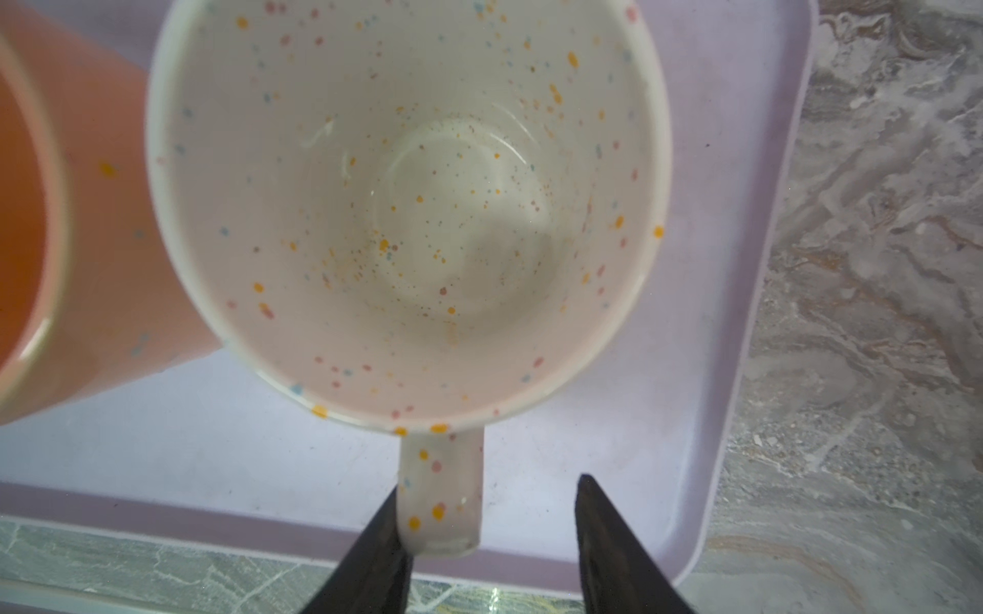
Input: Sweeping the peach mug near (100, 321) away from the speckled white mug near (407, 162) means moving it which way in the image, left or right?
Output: left
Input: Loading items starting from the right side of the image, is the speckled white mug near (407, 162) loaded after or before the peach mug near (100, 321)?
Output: before
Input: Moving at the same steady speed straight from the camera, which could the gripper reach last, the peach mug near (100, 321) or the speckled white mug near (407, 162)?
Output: the speckled white mug
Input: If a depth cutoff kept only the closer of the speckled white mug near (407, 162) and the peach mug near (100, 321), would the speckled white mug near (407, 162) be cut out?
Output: yes
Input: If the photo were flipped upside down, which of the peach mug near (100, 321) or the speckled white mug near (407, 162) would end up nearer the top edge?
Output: the peach mug
